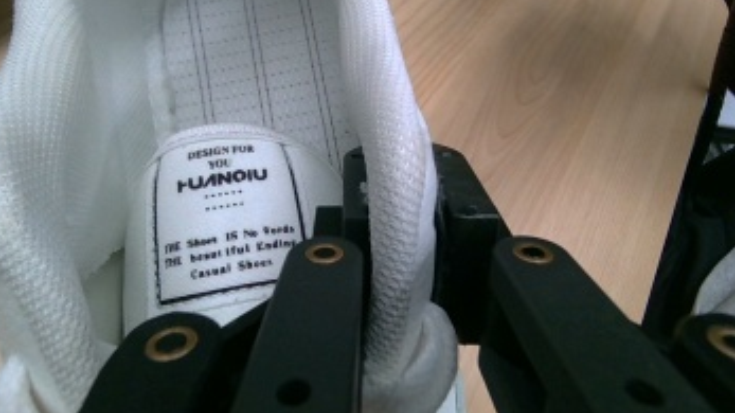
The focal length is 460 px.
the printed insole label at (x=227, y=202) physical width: 38 millimeters.
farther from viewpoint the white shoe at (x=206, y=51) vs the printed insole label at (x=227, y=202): The white shoe.
